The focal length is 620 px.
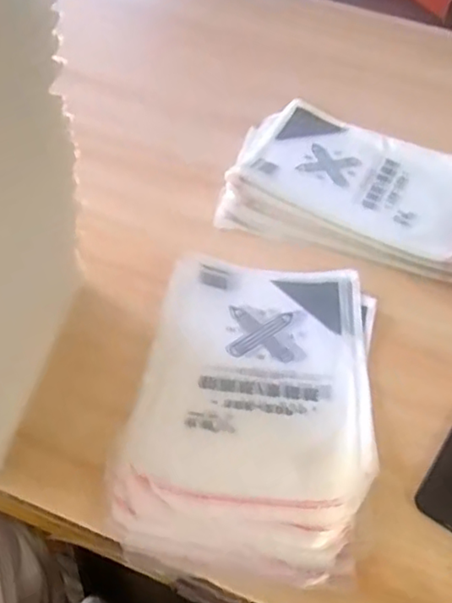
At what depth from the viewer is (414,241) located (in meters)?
0.770

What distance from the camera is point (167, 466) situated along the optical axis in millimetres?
567

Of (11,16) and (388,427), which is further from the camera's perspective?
(388,427)

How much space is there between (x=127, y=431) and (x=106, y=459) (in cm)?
3.4

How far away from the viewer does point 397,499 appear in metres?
0.574

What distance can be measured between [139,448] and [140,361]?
0.102 m

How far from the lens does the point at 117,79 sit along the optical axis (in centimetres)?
102.3

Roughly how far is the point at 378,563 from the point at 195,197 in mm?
516

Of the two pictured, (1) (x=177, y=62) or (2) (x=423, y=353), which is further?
(1) (x=177, y=62)

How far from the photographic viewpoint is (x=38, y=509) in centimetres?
53.9

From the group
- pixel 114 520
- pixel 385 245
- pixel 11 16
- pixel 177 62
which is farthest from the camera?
pixel 177 62

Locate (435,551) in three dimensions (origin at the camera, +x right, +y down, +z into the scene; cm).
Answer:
(18.8, 22.4, 54.6)

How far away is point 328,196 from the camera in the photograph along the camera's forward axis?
0.820 meters

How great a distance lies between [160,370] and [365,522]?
0.816 ft

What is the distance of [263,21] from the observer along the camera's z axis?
3.489ft

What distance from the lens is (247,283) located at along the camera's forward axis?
743mm

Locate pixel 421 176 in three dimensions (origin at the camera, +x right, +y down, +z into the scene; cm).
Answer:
(26.2, -16.8, 84.8)

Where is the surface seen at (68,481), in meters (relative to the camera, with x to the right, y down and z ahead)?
(-0.143, 0.163, 0.544)

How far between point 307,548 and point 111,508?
0.572 feet

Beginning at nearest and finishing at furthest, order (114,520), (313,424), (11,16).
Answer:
(11,16) → (114,520) → (313,424)

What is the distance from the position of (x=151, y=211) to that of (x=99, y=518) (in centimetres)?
41.0

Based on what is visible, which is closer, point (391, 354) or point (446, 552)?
point (446, 552)

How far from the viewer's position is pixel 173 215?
80.4cm
